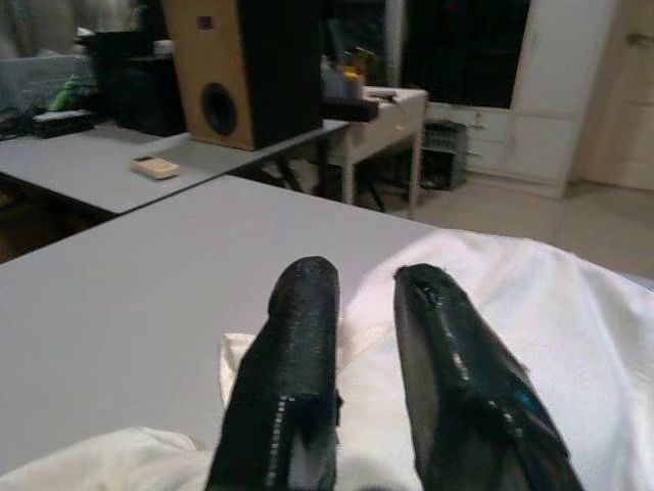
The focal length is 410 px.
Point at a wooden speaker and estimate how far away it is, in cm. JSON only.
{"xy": [246, 53], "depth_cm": 82.3}
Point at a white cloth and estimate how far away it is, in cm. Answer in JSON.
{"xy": [575, 321], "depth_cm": 26.6}
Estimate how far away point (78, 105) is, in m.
1.128
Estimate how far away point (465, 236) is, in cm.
33.9
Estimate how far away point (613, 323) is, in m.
0.264
